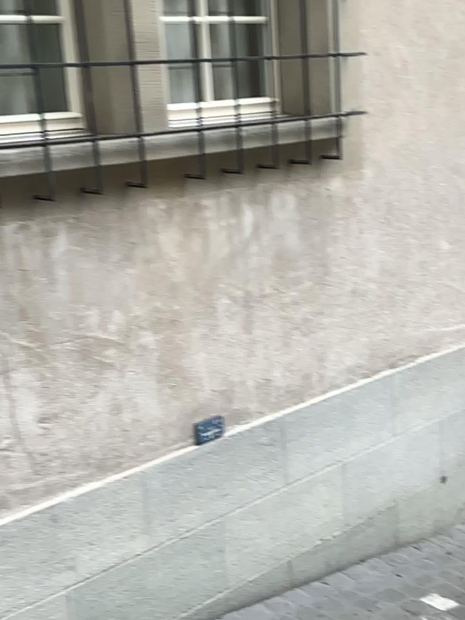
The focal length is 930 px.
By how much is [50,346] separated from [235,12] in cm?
129

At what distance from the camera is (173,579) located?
301 cm

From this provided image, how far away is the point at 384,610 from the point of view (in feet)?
10.6

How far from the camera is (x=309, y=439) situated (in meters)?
3.35

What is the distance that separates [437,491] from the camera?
3964 millimetres

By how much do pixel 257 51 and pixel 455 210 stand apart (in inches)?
44.2

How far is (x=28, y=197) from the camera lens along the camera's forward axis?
98.0 inches

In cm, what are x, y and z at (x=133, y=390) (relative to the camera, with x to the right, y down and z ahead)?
(-30, 24, 282)

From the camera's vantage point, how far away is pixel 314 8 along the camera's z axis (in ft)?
10.5

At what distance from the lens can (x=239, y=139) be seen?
3.01 meters

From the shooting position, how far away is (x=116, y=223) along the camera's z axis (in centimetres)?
270

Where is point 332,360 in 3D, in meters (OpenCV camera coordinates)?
(0.37, 0.18, 3.43)

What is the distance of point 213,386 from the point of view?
304 centimetres

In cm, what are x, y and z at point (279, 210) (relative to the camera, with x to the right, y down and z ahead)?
(16, -33, 313)
